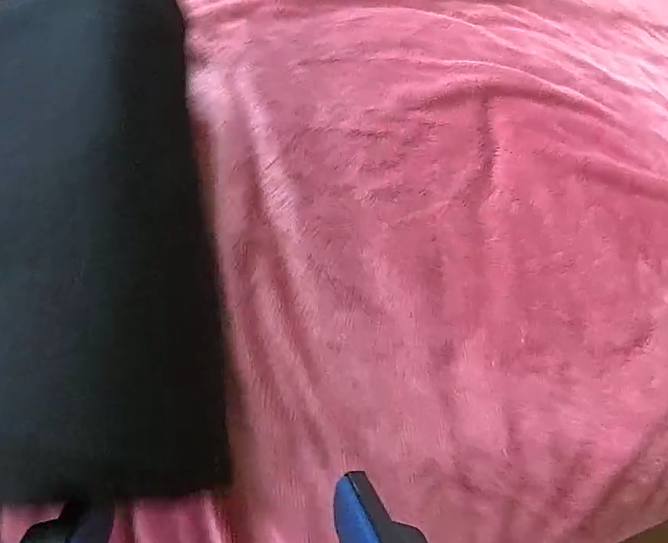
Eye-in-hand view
Roughly how far is the pink bed cover at (499,160) from the point at (33,206) in the actual scene?
(A) 14.7cm
(B) 9.8cm
(C) 6.5cm

A

What's the camera depth reading for the point at (414,38)?
(A) 18.9cm
(B) 9.8cm

A

Compared with the point at (516,96), is the point at (510,215) closer to the camera?
(A) No
(B) Yes

B

Tell me how far into the scene the pink bed cover at (499,160) sits, measured from the camera.
(A) 16.4cm
(B) 34.2cm

A

distance from camera to the point at (301,153)?
(A) 29.7cm
(B) 16.2cm

B

Need to know the nearer one: the point at (374,523) or the point at (423,78).
(A) the point at (374,523)
(B) the point at (423,78)

A

Depth of the point at (33,206) from the viewer?
(A) 10.0cm
(B) 4.6cm
(C) 22.0cm
(D) 48.3cm

A

